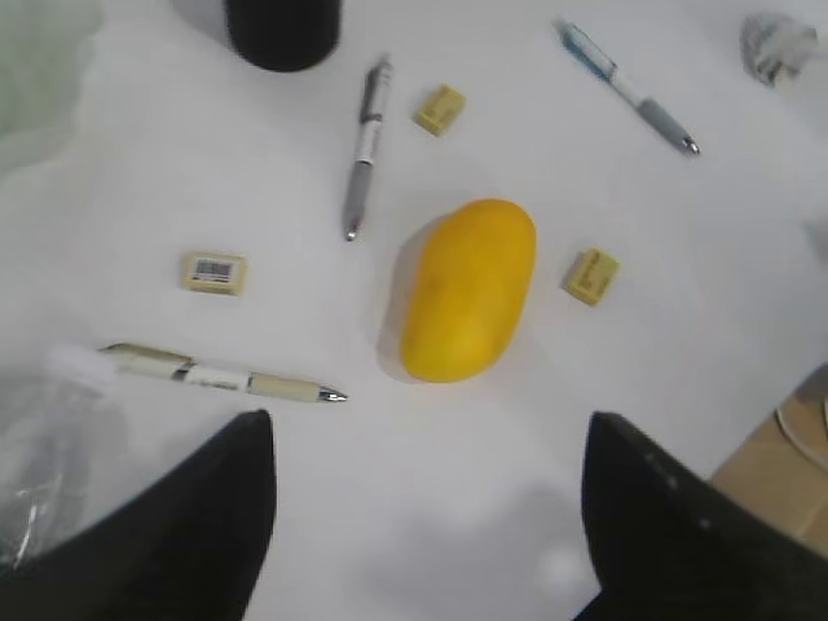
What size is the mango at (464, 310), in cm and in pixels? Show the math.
Physical size: about 11.2 cm
Edges: (444, 382), (496, 199)
Apparent size = sqrt((496 - 444)^2 + (382 - 199)^2) = 190 px
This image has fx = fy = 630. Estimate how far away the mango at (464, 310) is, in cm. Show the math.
Depth = focal length * physical size / apparent size = 630 * 11.2 / 190 = 37.1 cm
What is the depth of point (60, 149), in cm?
39.2
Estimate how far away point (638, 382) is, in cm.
39.1
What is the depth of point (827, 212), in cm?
45.4
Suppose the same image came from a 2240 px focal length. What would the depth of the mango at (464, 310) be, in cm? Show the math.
Depth = focal length * physical size / apparent size = 2240 * 11.2 / 190 = 132.0 cm
